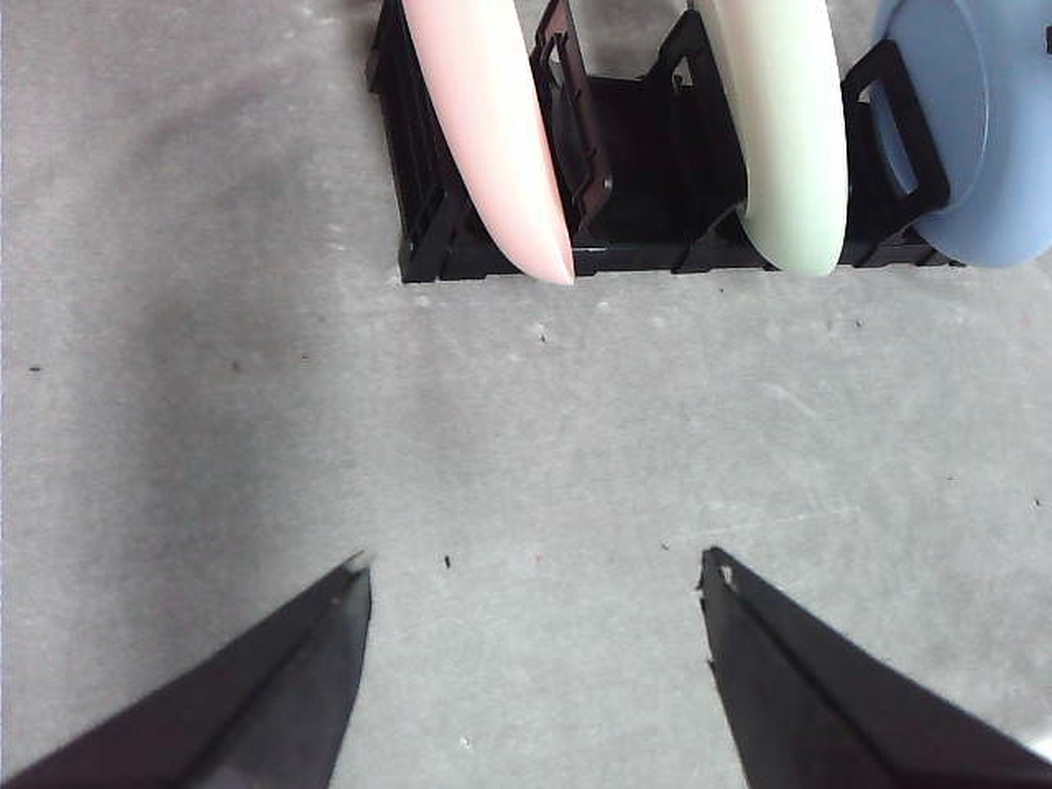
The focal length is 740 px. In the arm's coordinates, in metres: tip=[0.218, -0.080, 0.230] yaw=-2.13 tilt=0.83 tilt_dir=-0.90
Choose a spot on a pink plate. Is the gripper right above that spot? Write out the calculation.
Pink plate: at (485, 132)
Where the gripper would land: (363, 665)
Offset right in the picture ≈ 0.008 m
Offset up in the picture ≈ 0.162 m
Picture right, in the arm's axes = (cos(yaw), sin(yaw)) = (cos(-2.13), sin(-2.13)) = (-0.531, -0.848)
Picture up, in the arm's axes = (-sin(yaw), cos(yaw)) = (0.848, -0.531)
Move = offset right · picture right + offset up · picture up = 0.008 · (-0.531, -0.848) + 0.162 · (0.848, -0.531) = (0.133, -0.093) m
Goal = tip + move = (0.218, -0.080) + (0.133, -0.093) = (0.351, -0.173) m
Length of the move = √(0.133² + (-0.093)²) = 0.162 m
Lined up (within 0.02 m)? 0.162 ≥ 0.02, so no
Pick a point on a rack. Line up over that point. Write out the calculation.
Rack: at (633, 165)
Where the gripper would land: (363, 665)
Offset right in the picture ≈ 0.122 m
Offset up in the picture ≈ 0.265 m
Picture right, in the arm's axes = (cos(yaw), sin(yaw)) = (cos(-2.13), sin(-2.13)) = (-0.531, -0.848)
Picture up, in the arm's axes = (-sin(yaw), cos(yaw)) = (0.848, -0.531)
Move = offset right · picture right + offset up · picture up = 0.122 · (-0.531, -0.848) + 0.265 · (0.848, -0.531) = (0.160, -0.244) m
Goal = tip + move = (0.218, -0.080) + (0.160, -0.244) = (0.378, -0.324) m
Length of the move = √(0.160² + (-0.244)²) = 0.292 m
Already lined up (within 0.02 m)? 0.292 ≥ 0.02, so no
